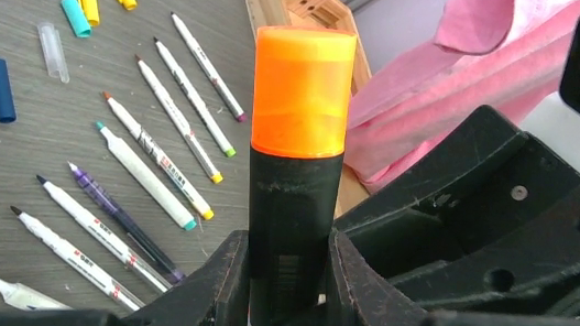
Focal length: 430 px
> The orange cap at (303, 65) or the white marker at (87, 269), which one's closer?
orange cap
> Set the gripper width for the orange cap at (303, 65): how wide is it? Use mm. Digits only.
25
